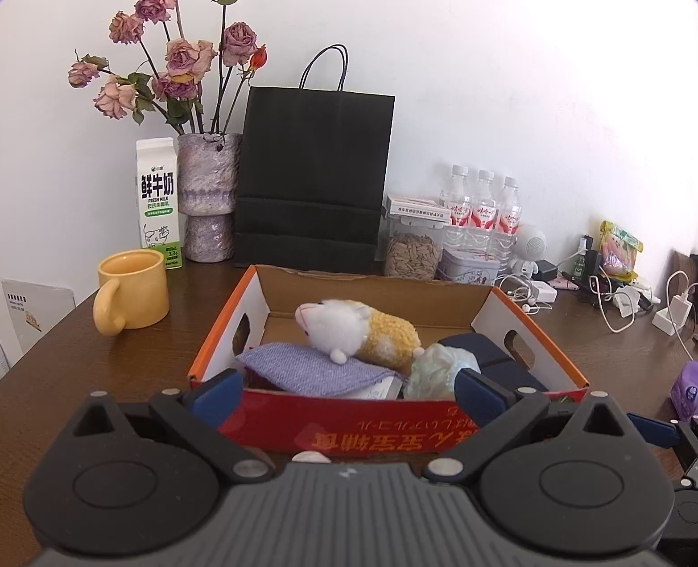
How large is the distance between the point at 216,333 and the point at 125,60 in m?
0.724

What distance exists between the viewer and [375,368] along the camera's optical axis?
0.907 ft

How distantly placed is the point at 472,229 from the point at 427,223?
0.495ft

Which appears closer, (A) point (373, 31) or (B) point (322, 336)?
(B) point (322, 336)

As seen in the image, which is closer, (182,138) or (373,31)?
(182,138)

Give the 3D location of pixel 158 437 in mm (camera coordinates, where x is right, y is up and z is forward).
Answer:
(-56, -45, 78)

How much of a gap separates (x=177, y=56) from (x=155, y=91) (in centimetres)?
15.2

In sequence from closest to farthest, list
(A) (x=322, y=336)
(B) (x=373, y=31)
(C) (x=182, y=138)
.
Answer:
(A) (x=322, y=336)
(C) (x=182, y=138)
(B) (x=373, y=31)

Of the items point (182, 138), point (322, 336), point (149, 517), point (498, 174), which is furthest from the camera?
point (498, 174)

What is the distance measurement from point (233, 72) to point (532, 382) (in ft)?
2.339

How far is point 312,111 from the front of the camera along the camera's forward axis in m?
0.505

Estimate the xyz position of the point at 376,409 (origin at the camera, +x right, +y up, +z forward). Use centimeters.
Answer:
(1.8, -8.4, 21.1)

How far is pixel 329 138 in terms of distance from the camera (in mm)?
520

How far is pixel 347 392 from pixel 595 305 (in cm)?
68.3

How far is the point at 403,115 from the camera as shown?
0.604 meters

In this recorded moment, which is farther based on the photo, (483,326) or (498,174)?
(498,174)

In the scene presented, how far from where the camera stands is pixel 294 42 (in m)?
0.534

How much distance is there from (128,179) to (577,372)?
86.5 cm

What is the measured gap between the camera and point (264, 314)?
408 millimetres

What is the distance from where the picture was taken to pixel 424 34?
535mm

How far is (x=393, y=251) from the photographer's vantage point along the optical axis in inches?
23.12

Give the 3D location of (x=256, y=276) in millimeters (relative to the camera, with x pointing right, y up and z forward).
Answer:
(-114, 9, 400)

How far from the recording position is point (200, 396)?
0.321 ft
